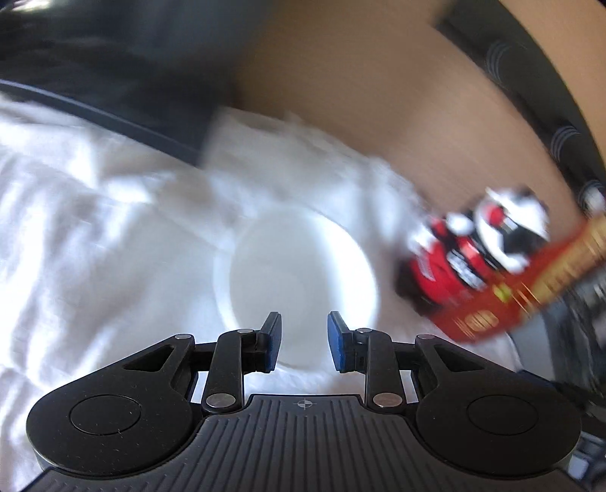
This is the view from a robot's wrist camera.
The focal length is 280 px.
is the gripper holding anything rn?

No, the jaws are open and empty.

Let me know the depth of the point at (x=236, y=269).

285 mm

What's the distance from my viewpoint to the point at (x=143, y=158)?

229 mm

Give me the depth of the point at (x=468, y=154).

320 mm

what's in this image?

A black two-fingered gripper with blue fingertip edges is over a rumpled white cloth with a round white dish on it, with a red, black and white plush-like figure and a red box-like item with gold lettering off to the right.

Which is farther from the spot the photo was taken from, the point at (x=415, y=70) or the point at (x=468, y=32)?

the point at (x=415, y=70)

